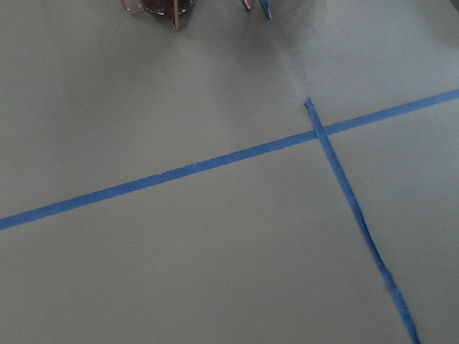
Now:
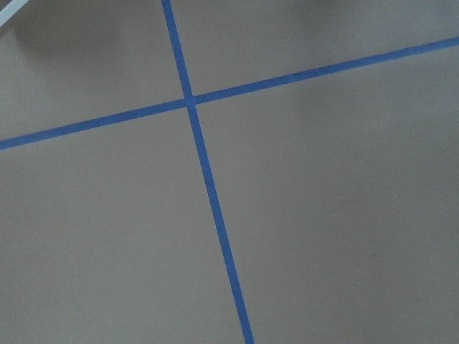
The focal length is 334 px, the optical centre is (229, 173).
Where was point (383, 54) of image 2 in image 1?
[160, 174]
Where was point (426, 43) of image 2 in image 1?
[216, 156]
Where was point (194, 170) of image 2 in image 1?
out of view
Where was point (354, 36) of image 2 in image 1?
[124, 155]
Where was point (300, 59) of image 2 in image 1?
[50, 189]
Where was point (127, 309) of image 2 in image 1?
out of view
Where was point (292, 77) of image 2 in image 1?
[37, 212]
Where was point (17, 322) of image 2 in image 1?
out of view
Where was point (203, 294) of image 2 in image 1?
out of view
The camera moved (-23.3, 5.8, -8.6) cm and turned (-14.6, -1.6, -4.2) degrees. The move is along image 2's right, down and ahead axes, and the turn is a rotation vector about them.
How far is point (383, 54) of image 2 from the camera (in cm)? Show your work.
Same point in image 1: (160, 174)
Lens distortion: small
Without the rotation = (160, 174) rotated by (14.6, 1.6, 4.2) degrees = (171, 82)
Disparity in x = 171 - 383 = -212 px
Pixels from centre = 171 - 229 = -58 px
Depth = (focal length * move right - pixels from centre * move ahead) / disparity = (334 * (-23.3) - (-58) * (-8.6)) / (-212) = (-7782.2 - 498.8) / (-212) = -8281 / (-212) = 39.1 cm
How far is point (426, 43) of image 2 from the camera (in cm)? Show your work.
Same point in image 1: (216, 156)
Lens distortion: small
Without the rotation = (216, 156) rotated by (14.6, 1.6, 4.2) degrees = (230, 67)
Disparity in x = 230 - 426 = -196 px
Pixels from centre = 230 - 229 = 1 px
Depth = (focal length * move right - pixels from centre * move ahead) / disparity = (334 * (-23.3) - 1 * (-8.6)) / (-196) = (-7782.2 - (-8.6)) / (-196) = -7773.6 / (-196) = 39.7 cm
